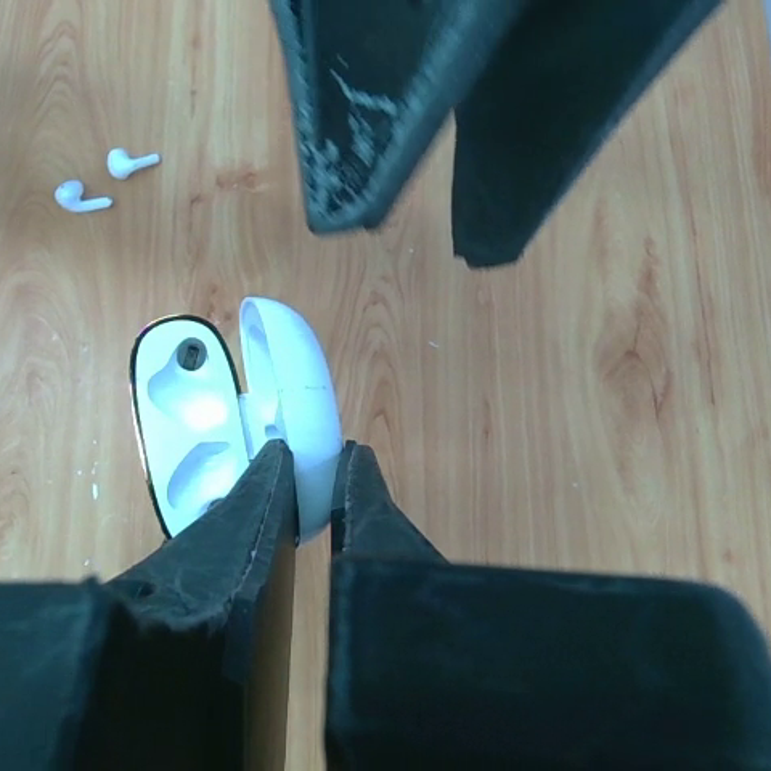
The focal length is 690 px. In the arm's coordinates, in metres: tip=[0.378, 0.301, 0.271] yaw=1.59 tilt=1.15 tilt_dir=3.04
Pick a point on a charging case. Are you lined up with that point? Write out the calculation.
Charging case: pixel (208, 421)
Going straight down, the gripper lands at: (219, 526)
Offset right in the picture ≈ -0.022 m
Offset up in the picture ≈ 0.008 m
Picture right, in the arm's axes = (cos(yaw), sin(yaw)) = (cos(1.59), sin(1.59)) = (-0.019, 1.000)
Picture up, in the arm's axes = (-sin(yaw), cos(yaw)) = (-1.000, -0.019)
Move = offset right × picture right + offset up × picture up = -0.022 × (-0.019, 1.000) + 0.008 × (-1.000, -0.019) = (-0.008, -0.022) m
New position = tip + move = (0.378, 0.301) + (-0.008, -0.022) = (0.370, 0.279) m
Length of the move = √((-0.008)² + (-0.022)²) = 0.023 m
Lined up (within 0.02 m)? 0.023 ≥ 0.02, so no
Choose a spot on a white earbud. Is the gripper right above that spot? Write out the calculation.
White earbud: pixel (69, 191)
Going straight down, the gripper lands at: (219, 526)
Offset right in the picture ≈ -0.095 m
Offset up in the picture ≈ 0.191 m
Picture right, in the arm's axes = (cos(yaw), sin(yaw)) = (cos(1.59), sin(1.59)) = (-0.019, 1.000)
Picture up, in the arm's axes = (-sin(yaw), cos(yaw)) = (-1.000, -0.019)
Move = offset right × picture right + offset up × picture up = -0.095 × (-0.019, 1.000) + 0.191 × (-1.000, -0.019) = (-0.189, -0.099) m
New position = tip + move = (0.378, 0.301) + (-0.189, -0.099) = (0.189, 0.202) m
Length of the move = √((-0.189)² + (-0.099)²) = 0.213 m
Lined up (within 0.02 m)? 0.213 ≥ 0.02, so no
